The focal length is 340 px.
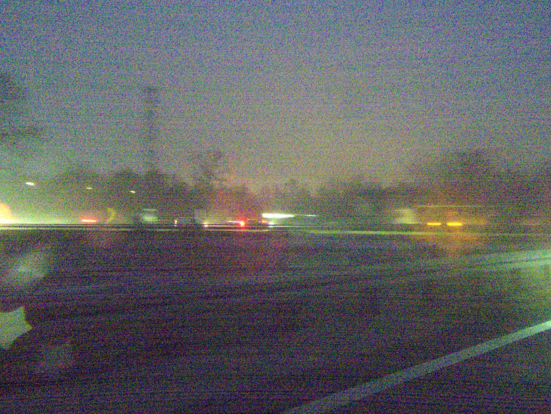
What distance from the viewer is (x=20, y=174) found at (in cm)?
2570

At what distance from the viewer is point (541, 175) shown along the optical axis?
82091 millimetres

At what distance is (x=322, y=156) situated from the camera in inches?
160

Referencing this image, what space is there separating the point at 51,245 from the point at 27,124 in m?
21.7

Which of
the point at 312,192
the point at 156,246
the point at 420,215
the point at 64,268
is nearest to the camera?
the point at 312,192

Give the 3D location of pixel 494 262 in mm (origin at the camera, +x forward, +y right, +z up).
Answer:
(6158, 3855, -946)

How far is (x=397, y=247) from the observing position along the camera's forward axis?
1555 centimetres

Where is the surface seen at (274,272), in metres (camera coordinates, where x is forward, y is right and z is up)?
(7.80, -0.03, -1.45)

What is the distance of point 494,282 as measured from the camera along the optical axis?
629 centimetres

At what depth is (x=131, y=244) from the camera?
13.9 meters

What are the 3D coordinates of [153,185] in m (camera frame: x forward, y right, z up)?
(28.58, -10.41, 1.80)

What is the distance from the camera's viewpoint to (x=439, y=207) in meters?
56.7

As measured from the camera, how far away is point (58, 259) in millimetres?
9392

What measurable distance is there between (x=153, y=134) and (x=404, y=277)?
91.0 ft

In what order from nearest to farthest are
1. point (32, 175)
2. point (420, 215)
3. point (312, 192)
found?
point (312, 192) < point (32, 175) < point (420, 215)

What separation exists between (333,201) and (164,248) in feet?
32.6

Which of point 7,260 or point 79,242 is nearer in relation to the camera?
point 7,260

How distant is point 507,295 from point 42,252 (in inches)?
506

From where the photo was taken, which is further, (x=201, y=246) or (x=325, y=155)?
(x=201, y=246)

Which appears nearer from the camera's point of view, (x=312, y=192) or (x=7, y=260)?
(x=312, y=192)

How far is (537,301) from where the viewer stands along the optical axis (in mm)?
5834

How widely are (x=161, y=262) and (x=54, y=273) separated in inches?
101

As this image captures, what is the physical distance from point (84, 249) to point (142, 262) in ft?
11.5
